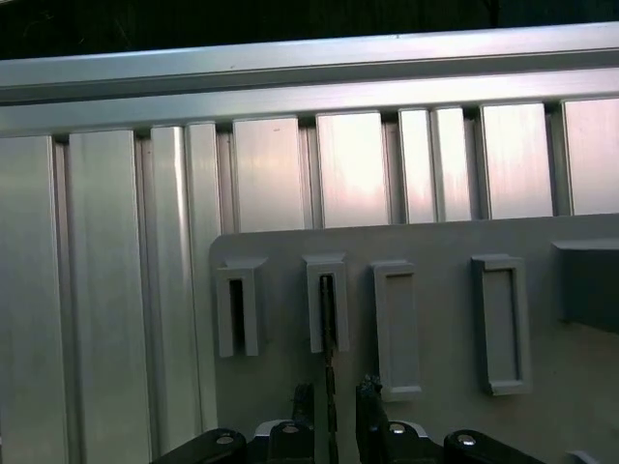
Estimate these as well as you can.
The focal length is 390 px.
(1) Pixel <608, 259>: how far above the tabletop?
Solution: Its height is 1.4 inches.
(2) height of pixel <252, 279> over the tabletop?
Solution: It's 1.2 inches up.
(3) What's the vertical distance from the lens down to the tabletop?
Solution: It's 7.1 inches up.
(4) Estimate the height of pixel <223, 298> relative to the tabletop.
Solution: It's 1.2 inches up.
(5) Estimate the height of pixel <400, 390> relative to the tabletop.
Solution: It's 0.7 inches up.
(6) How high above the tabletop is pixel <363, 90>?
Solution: Its height is 0.0 inches.
